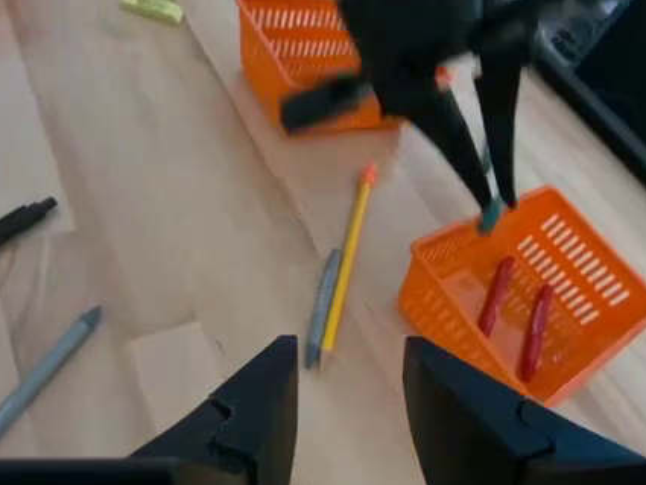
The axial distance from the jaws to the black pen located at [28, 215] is 0.176 metres.
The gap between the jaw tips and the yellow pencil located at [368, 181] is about 0.283 metres.
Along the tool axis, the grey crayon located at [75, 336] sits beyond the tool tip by 0.127 metres.
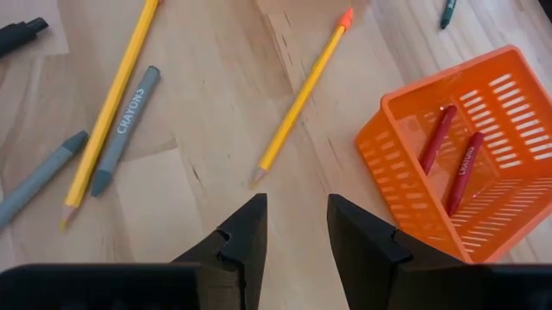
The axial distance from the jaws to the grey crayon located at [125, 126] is 0.069 metres.
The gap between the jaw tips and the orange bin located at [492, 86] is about 0.229 metres.
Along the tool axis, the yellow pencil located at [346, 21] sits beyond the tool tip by 0.172 metres.
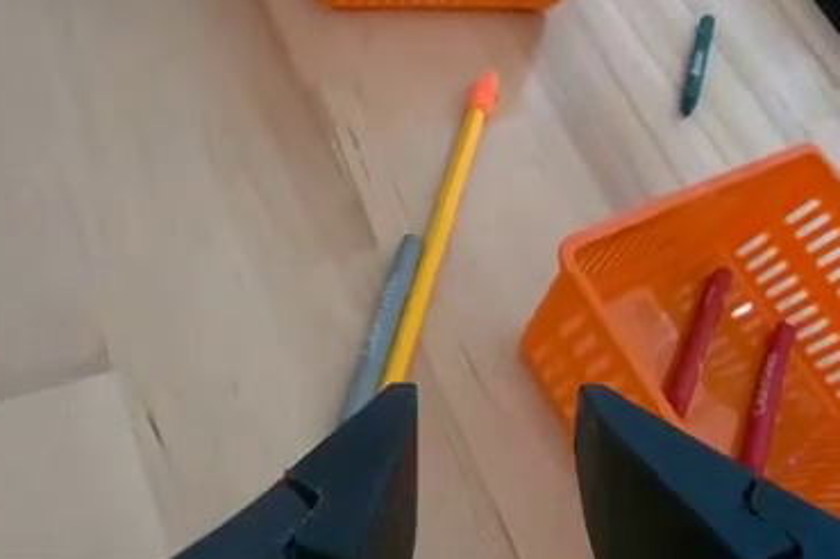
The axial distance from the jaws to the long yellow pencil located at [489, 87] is 0.220 metres.
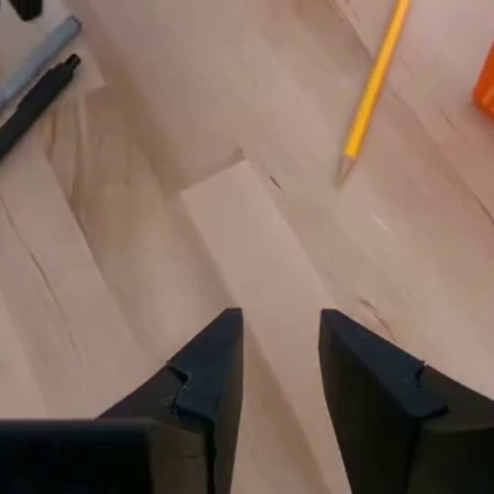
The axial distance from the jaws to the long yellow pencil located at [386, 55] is 0.173 metres.
